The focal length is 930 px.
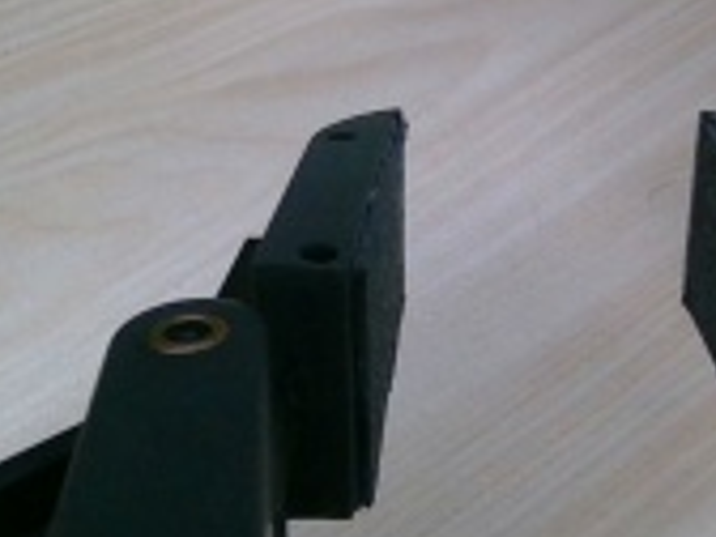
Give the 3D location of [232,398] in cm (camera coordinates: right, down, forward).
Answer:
(-0.9, 0.9, 6.9)

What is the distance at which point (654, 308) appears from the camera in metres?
0.197

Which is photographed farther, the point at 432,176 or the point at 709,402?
the point at 432,176

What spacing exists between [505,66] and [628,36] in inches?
1.47

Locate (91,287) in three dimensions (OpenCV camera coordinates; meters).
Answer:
(-0.053, 0.003, 0.198)

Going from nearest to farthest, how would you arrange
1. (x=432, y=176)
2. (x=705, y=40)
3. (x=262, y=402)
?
(x=262, y=402) < (x=432, y=176) < (x=705, y=40)

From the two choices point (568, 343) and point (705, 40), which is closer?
point (568, 343)

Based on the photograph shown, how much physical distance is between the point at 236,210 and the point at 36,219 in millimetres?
41

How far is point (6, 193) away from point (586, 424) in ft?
0.432

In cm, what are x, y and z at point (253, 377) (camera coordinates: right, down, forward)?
(-0.7, 0.8, 7.1)

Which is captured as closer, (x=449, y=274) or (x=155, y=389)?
(x=155, y=389)

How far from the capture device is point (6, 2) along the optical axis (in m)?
0.238

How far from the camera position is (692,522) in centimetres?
17.4

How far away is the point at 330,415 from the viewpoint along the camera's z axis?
0.084 m

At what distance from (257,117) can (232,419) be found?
162mm

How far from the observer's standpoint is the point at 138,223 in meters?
0.206

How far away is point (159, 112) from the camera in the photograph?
0.725ft

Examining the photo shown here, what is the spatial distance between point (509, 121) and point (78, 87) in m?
0.102

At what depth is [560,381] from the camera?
0.188 m

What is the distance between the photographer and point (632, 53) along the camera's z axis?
0.769 feet

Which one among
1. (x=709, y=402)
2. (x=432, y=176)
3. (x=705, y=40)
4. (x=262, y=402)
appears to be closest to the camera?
(x=262, y=402)

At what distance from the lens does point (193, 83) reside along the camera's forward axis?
226 millimetres
